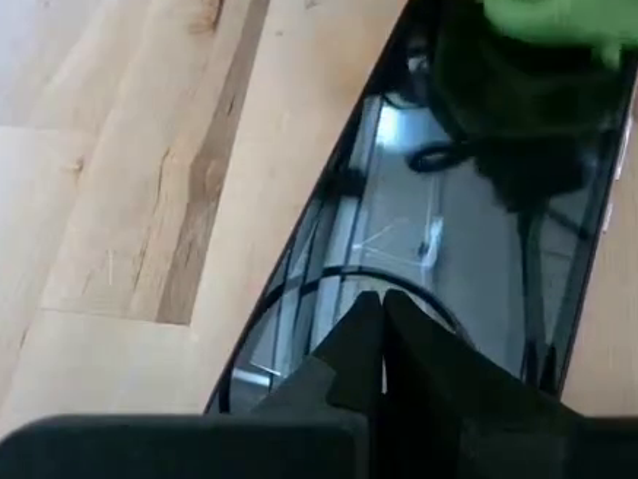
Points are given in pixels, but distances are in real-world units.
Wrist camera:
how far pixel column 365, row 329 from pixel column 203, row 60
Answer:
9.5 centimeters
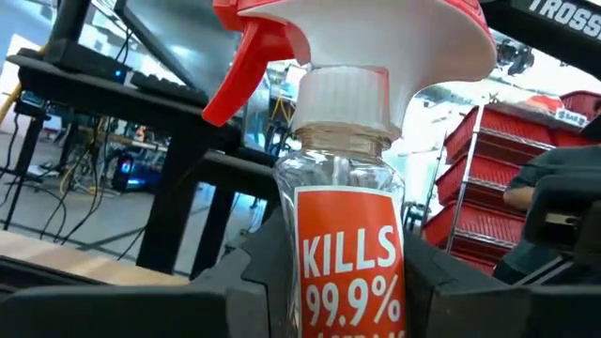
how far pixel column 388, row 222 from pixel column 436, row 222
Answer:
251.8 centimeters
